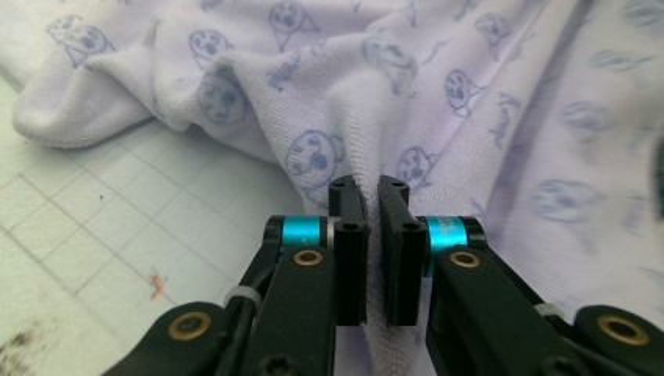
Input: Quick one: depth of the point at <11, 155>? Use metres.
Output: 0.169 m.
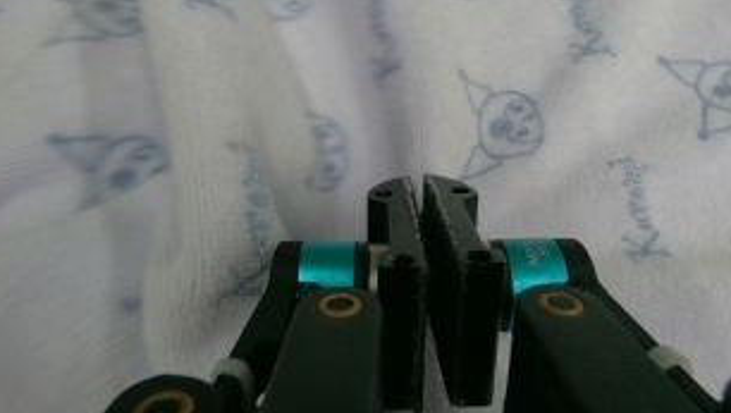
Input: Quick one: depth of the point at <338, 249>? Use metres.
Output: 0.089 m.
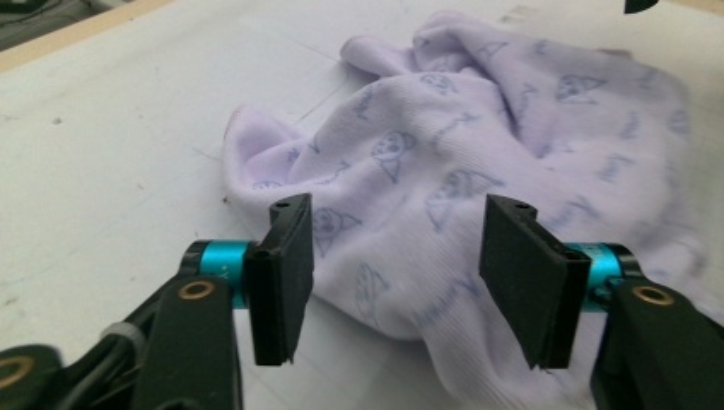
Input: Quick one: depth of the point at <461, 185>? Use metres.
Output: 0.149 m.
